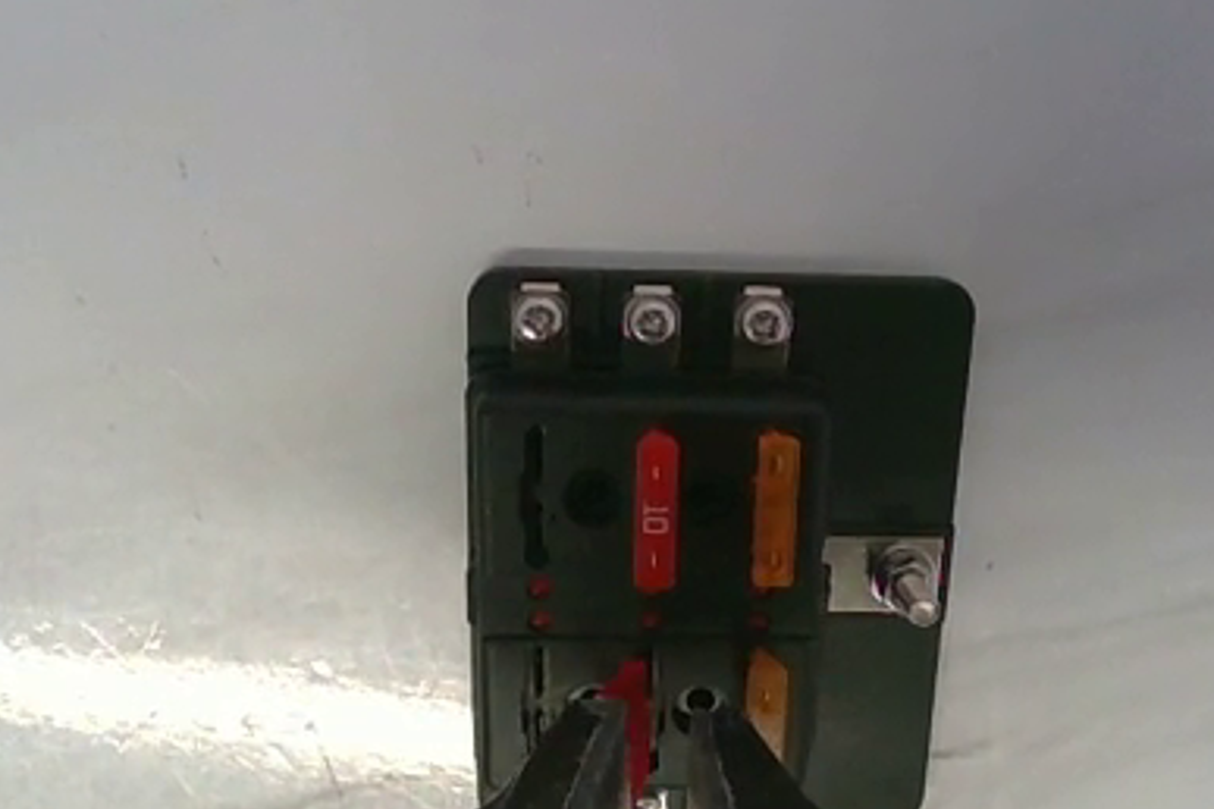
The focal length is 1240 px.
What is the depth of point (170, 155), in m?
0.163
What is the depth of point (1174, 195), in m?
0.173
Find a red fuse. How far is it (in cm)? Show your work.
Position in the image: (657, 465)
Edge pixels: (657, 431), (657, 594)
Size in pixels = 594 − 431 = 163 px
Real size ≈ 2.2 cm
Distance from the camera = focal length × real size ÷ size in pixels = 1240 × 2.2 ÷ 163 = 16.7 cm
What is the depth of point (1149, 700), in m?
0.200
